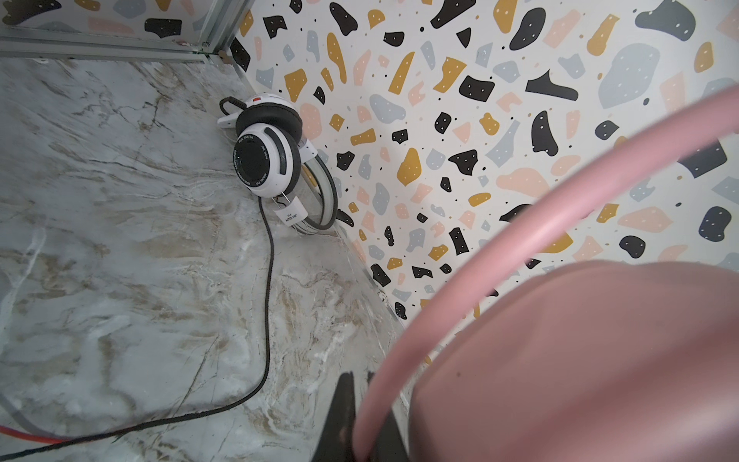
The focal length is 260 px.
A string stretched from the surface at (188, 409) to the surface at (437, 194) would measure 444 mm.
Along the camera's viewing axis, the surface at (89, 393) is 222 mm out.
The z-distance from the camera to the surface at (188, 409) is 269 mm.
